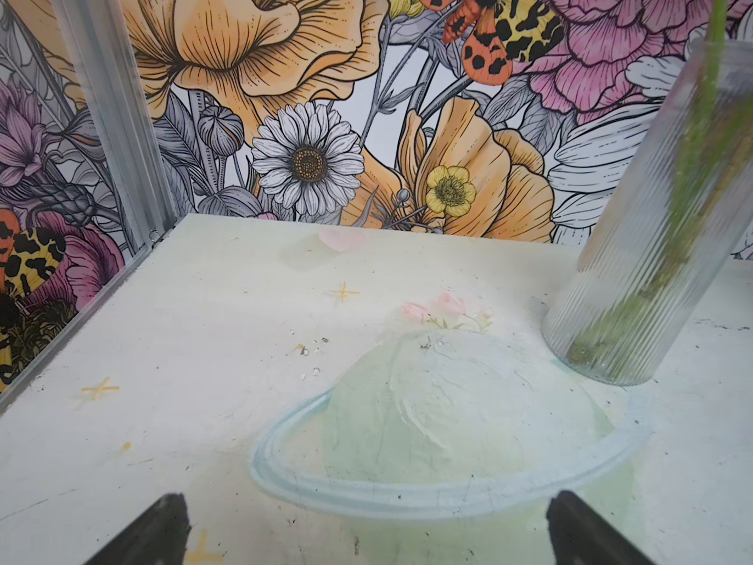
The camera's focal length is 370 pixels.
Q: Identify whether the vase located at 746,99 is left or right of the gripper in the image.
A: right
